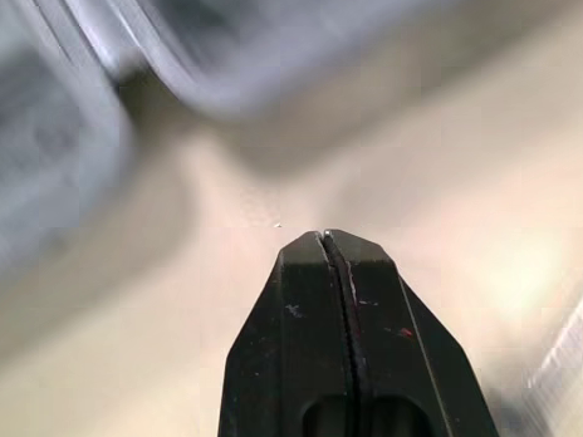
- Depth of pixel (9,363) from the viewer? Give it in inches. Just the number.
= 4.1
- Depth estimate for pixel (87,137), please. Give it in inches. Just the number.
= 4.0
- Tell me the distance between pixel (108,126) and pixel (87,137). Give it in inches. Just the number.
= 0.2
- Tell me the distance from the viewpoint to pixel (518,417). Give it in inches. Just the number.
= 4.0
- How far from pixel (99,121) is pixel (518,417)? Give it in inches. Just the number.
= 4.1
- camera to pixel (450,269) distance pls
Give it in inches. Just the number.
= 4.2
